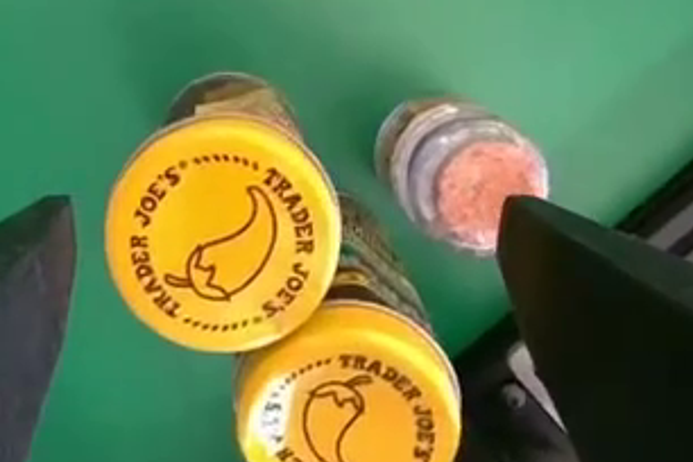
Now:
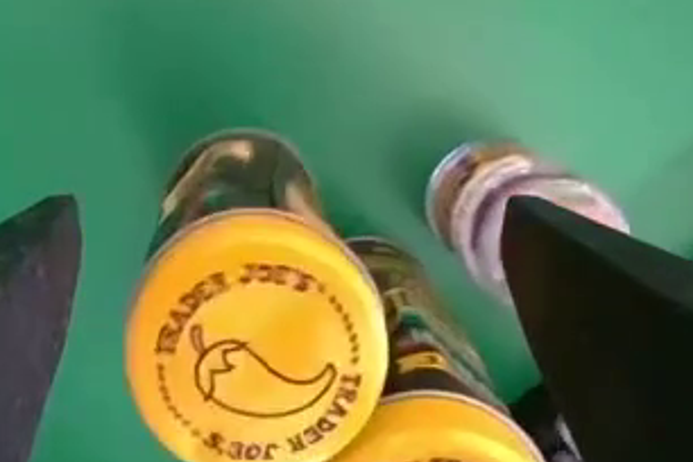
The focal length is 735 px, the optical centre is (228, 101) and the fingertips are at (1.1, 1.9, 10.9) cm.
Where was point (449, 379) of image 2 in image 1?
[373, 295]
